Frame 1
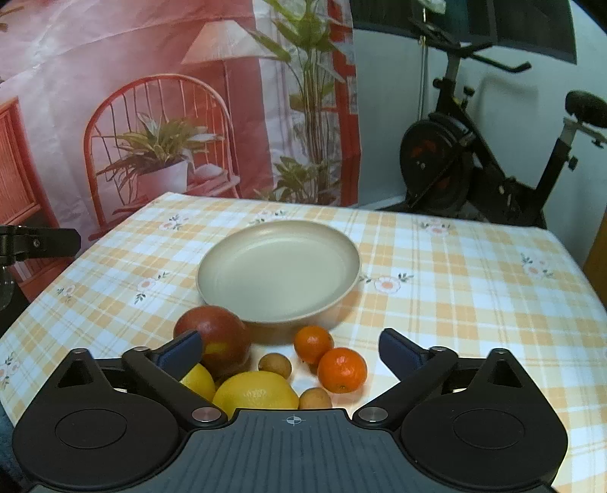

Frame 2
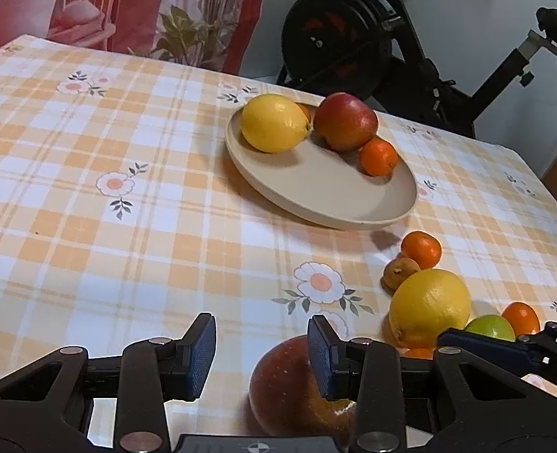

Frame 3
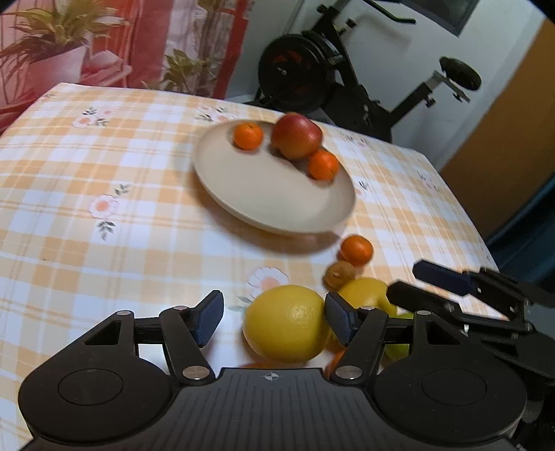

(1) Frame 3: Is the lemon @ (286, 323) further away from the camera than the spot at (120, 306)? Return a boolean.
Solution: False
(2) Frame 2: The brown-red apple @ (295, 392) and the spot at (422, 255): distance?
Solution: About 0.194 m.
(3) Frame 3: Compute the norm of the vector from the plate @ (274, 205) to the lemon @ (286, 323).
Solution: About 0.164 m.
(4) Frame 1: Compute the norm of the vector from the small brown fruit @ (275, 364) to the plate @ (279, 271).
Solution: About 0.154 m.
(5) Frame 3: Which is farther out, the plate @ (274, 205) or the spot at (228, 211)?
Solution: The plate @ (274, 205).
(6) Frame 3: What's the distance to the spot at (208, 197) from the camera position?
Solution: About 0.262 m.
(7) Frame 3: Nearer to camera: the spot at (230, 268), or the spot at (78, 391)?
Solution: The spot at (78, 391).
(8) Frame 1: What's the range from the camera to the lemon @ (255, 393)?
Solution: About 0.191 m.
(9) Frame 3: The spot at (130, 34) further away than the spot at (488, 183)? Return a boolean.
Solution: False
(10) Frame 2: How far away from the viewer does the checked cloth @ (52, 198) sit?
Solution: About 0.273 m.
